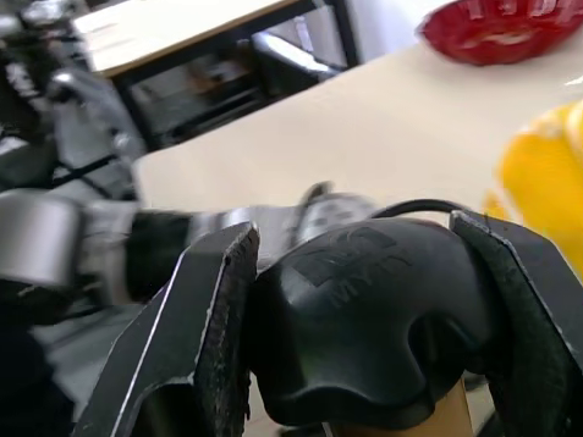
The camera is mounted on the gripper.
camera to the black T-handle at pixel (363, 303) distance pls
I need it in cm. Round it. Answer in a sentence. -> The camera is separated from the black T-handle at pixel (363, 303) by 7 centimetres.
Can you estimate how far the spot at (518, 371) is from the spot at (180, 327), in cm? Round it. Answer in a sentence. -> Measured in 3D, the distance from the spot at (180, 327) to the spot at (518, 371) is 5 centimetres.
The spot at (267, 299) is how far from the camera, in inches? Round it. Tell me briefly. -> The spot at (267, 299) sits 3 inches from the camera.
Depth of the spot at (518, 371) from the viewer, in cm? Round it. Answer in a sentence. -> The spot at (518, 371) lies at roughly 7 centimetres from the camera.
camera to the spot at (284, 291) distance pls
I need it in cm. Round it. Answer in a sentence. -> From the viewpoint of this photo, the spot at (284, 291) is 8 centimetres away.
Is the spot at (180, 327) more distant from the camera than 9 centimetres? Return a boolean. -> False
